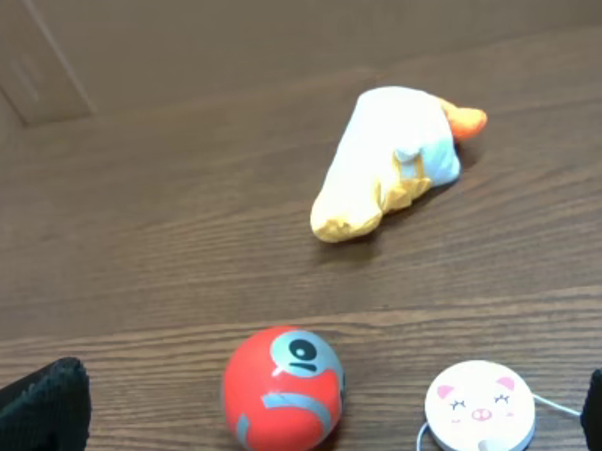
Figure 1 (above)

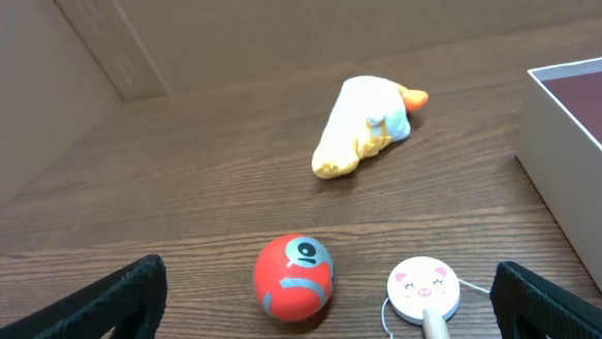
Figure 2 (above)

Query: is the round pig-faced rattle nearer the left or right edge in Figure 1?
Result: Right
